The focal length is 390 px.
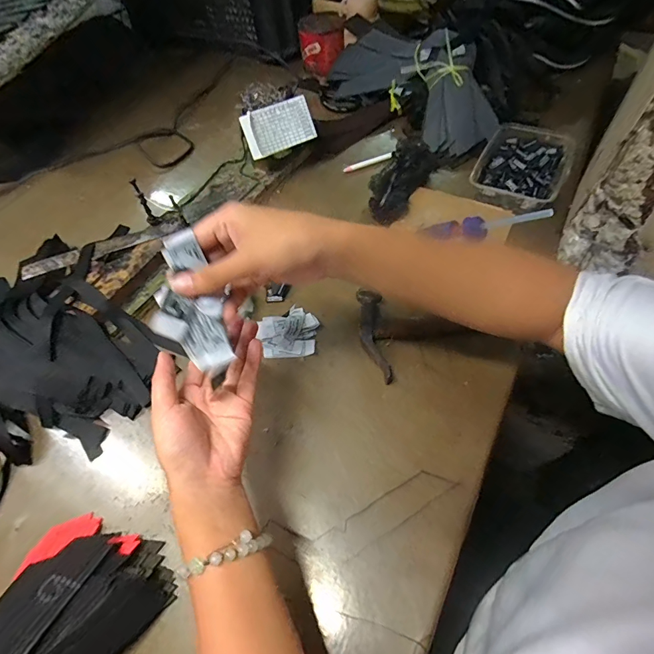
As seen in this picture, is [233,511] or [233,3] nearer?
[233,511]

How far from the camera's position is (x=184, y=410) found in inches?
11.65

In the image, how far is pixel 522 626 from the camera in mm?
278

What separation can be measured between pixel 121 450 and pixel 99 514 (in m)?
0.066

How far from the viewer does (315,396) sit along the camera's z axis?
0.441 meters

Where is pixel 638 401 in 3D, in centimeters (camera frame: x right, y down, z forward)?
(22.1, 5.3, 27.4)

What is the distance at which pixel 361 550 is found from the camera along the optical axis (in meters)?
0.355

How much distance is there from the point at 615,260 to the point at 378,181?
1.074 feet

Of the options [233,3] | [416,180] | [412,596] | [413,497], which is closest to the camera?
[412,596]

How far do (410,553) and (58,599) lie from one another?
0.966 ft

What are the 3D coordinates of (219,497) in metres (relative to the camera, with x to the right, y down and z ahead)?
(-0.077, 0.122, 0.276)

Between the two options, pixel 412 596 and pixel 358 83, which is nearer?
pixel 412 596

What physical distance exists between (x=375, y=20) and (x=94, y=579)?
0.934 metres

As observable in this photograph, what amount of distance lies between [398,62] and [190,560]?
83.5 cm

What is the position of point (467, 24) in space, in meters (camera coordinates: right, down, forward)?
(0.244, -0.525, 0.670)

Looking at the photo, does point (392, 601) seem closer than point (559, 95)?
Yes

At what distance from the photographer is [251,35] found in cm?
85.2

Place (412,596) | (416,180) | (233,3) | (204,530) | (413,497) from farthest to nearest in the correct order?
(233,3), (416,180), (413,497), (412,596), (204,530)

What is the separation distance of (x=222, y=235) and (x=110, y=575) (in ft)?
0.998

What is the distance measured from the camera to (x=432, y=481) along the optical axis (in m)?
0.380

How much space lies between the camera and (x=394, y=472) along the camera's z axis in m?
0.389

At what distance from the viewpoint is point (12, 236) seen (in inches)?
24.09

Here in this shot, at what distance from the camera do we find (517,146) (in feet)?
2.059
